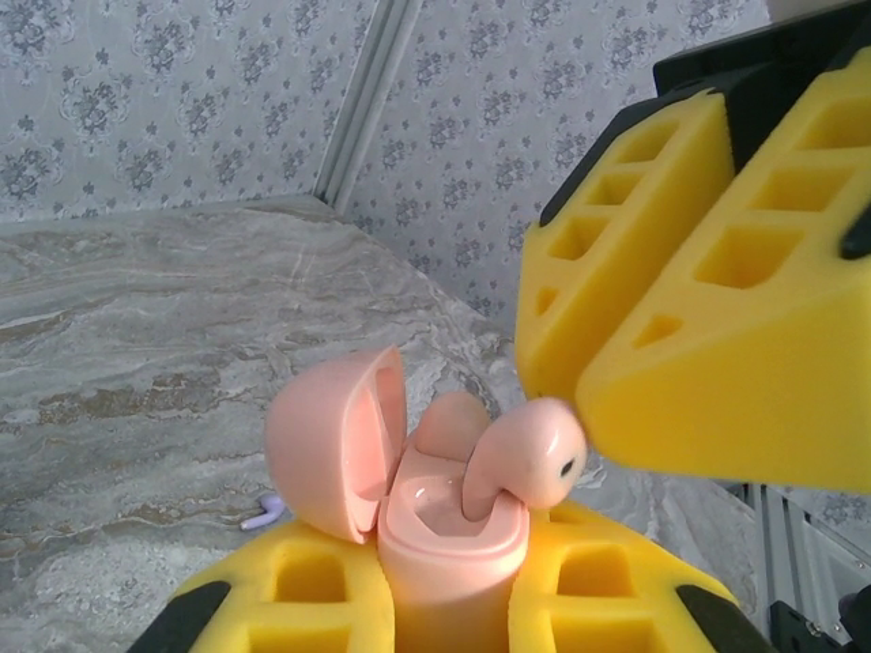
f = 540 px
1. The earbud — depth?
~0.070 m
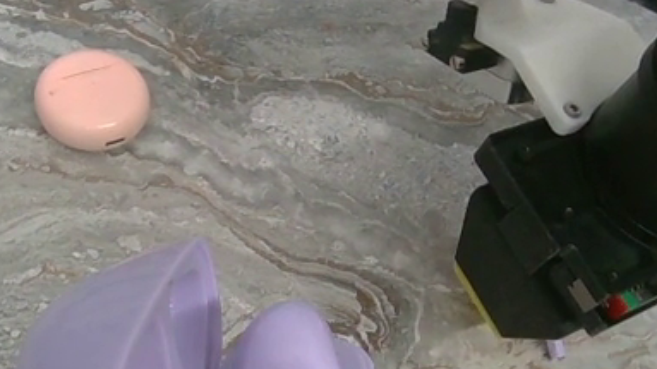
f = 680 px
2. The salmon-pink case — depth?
~0.288 m
